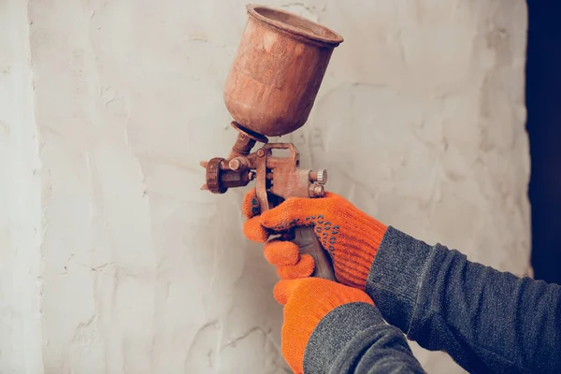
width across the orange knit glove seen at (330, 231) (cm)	9
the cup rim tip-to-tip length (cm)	11
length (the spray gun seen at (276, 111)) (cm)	29
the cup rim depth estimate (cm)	84
